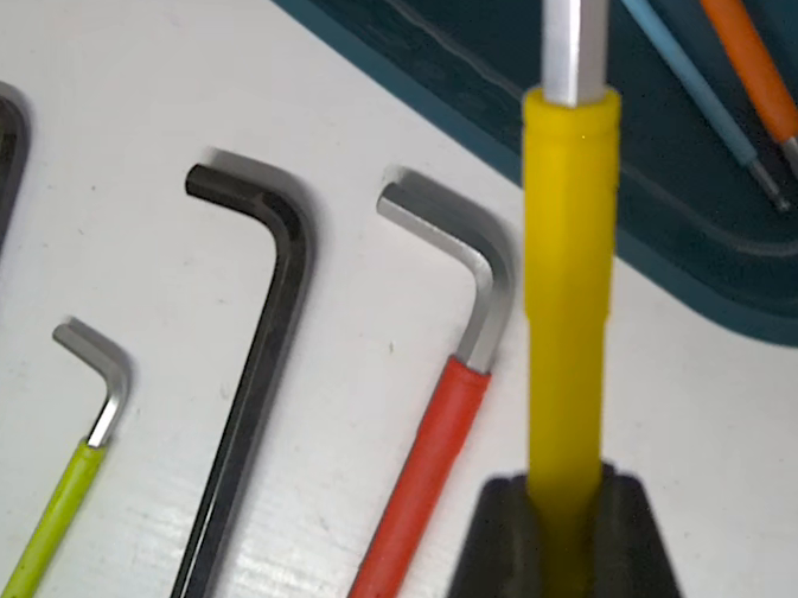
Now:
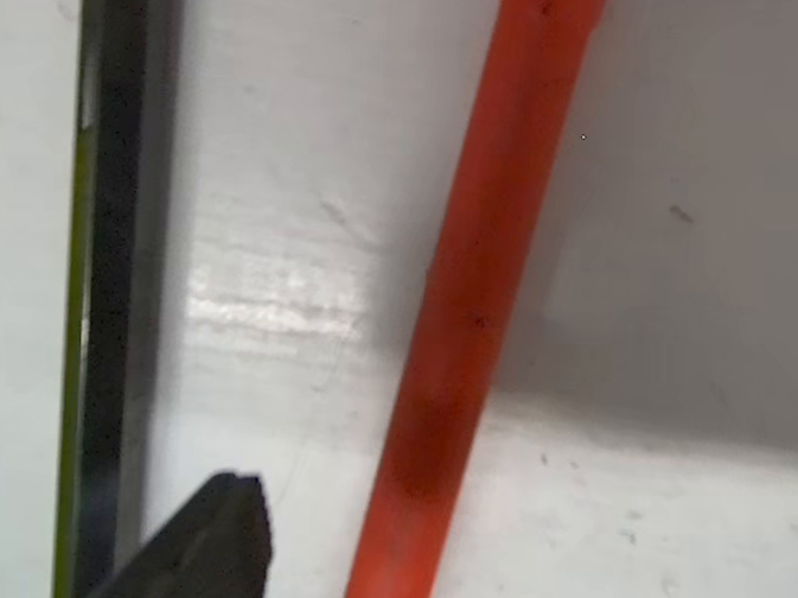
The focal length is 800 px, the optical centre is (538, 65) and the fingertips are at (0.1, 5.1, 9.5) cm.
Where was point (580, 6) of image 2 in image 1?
[453, 442]
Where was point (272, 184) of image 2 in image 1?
[296, 500]
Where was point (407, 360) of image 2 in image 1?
out of view
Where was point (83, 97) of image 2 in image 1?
[225, 438]
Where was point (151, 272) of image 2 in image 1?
[227, 537]
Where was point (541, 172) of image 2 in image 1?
[423, 523]
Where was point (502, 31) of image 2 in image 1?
[416, 447]
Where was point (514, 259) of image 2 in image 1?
[405, 566]
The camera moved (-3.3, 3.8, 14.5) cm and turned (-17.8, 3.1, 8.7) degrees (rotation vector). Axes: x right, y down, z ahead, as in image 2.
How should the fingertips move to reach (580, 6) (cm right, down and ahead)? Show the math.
In image 1: (453, 442)
Lens distortion: small, but non-square pixels can throw off triangulation
Depth by eye: about 10.5 cm
Right of the camera = (x - centre x) * depth / focal length = (580 - 538) * 10.5 / 800 = 0.6 cm
Down from the camera = (y - centre y) * depth / focal length = (6 - 65) * 10.5 / 800 = -0.8 cm
Offset = (right, down, depth) - fingertips = (0.6, -0.8, 10.5) - (0.1, 5.1, 9.5) = (0.5, -5.9, 1.0) cm
Is that point where the fingertips would close? no
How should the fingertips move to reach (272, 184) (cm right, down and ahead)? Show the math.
In image 1: (296, 500)
Lens distortion: small, but non-square pixels can throw off triangulation
Depth by eye: about 12.0 cm
Right of the camera = (x - centre x) * depth / focal length = (272 - 538) * 12.0 / 800 = -4.0 cm
Down from the camera = (y - centre y) * depth / focal length = (184 - 65) * 12.0 / 800 = 1.8 cm
Offset = (right, down, depth) - fingertips = (-4.0, 1.8, 12.0) - (0.1, 5.1, 9.5) = (-4.1, -3.3, 2.5) cm
Is that point where the fingertips would close? no
